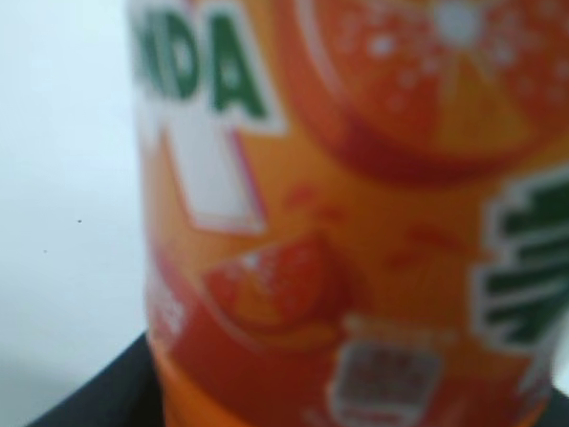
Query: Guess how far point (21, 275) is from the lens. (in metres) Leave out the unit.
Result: 0.216
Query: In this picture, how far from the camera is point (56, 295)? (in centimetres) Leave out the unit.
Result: 21.0
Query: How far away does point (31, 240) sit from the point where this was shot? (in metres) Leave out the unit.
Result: 0.232
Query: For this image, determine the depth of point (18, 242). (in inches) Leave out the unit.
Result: 9.1
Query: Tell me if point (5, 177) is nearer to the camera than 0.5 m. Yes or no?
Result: Yes
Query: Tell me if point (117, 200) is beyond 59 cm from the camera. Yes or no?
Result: No
